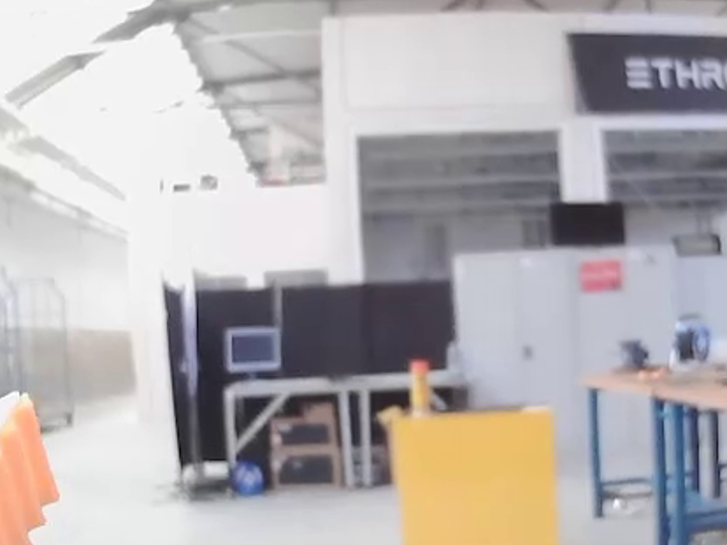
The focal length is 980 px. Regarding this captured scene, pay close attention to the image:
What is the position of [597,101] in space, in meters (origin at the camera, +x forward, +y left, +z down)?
(7.176, -1.785, -1.313)

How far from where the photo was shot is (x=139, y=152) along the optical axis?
30.483 ft

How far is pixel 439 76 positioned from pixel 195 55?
7.544 ft

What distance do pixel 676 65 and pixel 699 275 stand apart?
1659 mm

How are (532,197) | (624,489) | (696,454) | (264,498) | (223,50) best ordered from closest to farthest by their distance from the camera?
(696,454) → (624,489) → (264,498) → (532,197) → (223,50)

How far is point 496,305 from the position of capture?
22.942ft

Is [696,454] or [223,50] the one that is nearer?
[696,454]

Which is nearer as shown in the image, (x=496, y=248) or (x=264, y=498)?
(x=264, y=498)

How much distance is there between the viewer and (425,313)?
713.2 centimetres

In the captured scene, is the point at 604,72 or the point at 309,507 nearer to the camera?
the point at 309,507

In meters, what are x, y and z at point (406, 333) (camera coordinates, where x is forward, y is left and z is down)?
(7.129, -0.314, 0.444)

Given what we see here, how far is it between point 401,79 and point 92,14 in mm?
2540

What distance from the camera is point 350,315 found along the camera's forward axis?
717.6 cm

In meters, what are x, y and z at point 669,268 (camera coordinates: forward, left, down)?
(6.788, -2.221, -0.030)

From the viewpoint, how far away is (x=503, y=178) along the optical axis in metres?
7.484

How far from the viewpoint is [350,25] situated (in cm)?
771.6

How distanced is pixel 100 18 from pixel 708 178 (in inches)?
194.44

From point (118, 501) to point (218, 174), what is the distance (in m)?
3.697

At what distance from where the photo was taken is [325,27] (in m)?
7.769

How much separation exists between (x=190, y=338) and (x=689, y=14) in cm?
475.2

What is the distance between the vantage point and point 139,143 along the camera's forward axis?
30.543 ft

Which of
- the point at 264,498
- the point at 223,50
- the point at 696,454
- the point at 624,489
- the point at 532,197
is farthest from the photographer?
the point at 223,50

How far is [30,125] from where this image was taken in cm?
841.6
